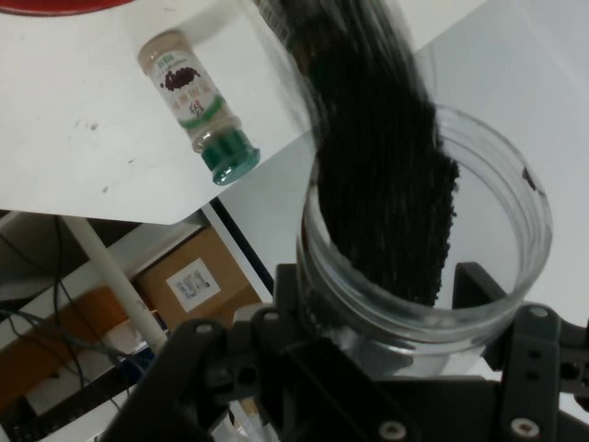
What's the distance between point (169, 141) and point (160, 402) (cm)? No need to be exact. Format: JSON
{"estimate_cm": 45}
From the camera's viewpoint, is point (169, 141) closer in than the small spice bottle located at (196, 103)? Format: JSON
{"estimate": false}
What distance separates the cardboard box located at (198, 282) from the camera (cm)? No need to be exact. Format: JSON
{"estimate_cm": 134}
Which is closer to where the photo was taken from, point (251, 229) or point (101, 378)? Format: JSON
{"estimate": "point (251, 229)"}
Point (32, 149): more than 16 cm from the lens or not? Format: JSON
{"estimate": true}
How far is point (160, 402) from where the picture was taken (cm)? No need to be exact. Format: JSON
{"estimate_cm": 11}
